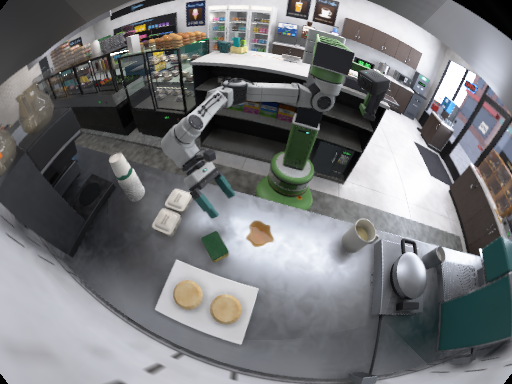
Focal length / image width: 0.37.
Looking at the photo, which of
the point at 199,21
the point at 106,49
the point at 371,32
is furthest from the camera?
the point at 199,21

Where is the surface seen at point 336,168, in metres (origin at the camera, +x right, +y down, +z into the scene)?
(0.936, -0.273, 2.051)

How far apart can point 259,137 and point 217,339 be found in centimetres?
237.4

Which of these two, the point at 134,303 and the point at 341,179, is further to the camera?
the point at 341,179

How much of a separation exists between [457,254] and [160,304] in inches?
62.03

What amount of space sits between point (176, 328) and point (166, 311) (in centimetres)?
6.5

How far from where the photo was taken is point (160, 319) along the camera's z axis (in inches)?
18.20

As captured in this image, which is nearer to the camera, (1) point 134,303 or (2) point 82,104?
(1) point 134,303

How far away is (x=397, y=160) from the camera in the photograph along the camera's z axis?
271.1 centimetres

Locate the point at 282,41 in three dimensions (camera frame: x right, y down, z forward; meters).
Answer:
(0.737, -4.187, 4.060)

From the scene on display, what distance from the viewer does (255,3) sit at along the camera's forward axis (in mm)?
3462

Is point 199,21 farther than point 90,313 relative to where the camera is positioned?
Yes

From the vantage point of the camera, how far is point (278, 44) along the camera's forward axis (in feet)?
12.802

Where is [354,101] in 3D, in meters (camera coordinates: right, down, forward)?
(1.079, -0.992, 1.714)

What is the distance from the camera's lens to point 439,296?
0.504 metres

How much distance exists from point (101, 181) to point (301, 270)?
0.986 metres

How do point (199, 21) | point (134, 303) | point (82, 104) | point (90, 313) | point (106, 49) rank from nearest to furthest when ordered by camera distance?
point (90, 313) < point (134, 303) < point (106, 49) < point (82, 104) < point (199, 21)

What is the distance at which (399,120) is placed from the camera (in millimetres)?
3917

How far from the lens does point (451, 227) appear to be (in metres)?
1.914

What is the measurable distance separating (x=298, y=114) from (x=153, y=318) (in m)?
1.338

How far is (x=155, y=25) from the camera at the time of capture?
13.179 ft

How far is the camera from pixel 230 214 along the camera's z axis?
72.9cm

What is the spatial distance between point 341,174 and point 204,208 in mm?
1989
